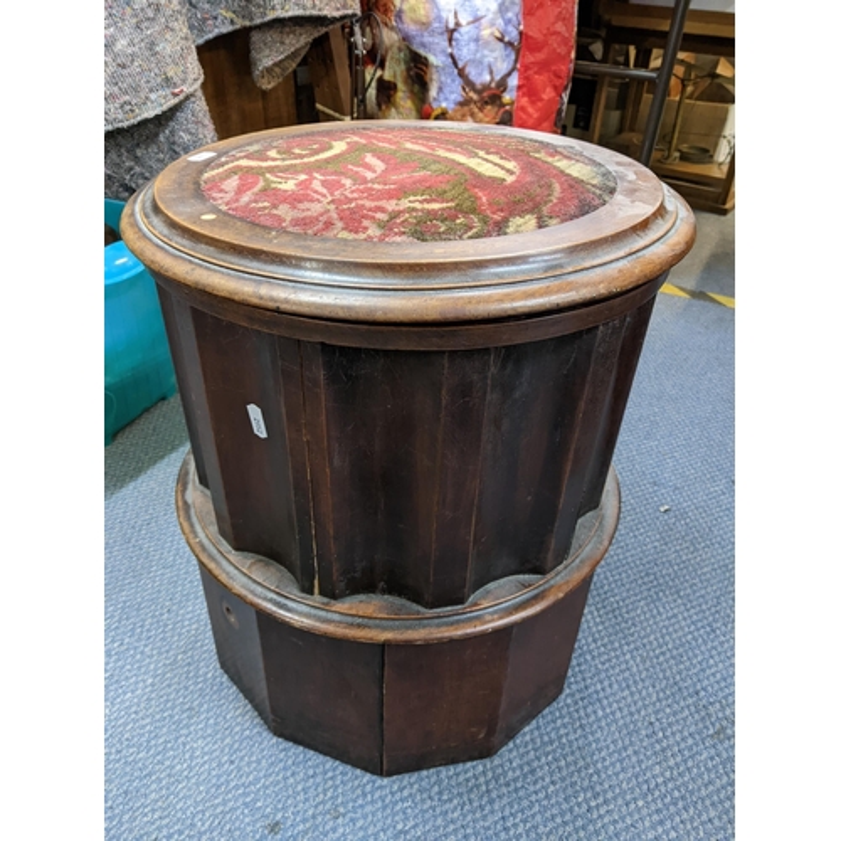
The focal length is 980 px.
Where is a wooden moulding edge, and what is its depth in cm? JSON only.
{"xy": [392, 624], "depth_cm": 78.7}
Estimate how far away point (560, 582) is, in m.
0.824
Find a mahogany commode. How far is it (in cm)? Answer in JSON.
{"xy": [404, 414], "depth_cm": 70.0}
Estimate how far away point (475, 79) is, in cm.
125.5
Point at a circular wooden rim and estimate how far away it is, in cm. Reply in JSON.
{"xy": [409, 268], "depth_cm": 64.9}
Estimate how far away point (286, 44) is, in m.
1.184
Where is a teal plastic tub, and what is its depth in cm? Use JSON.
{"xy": [132, 335], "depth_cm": 124.6}
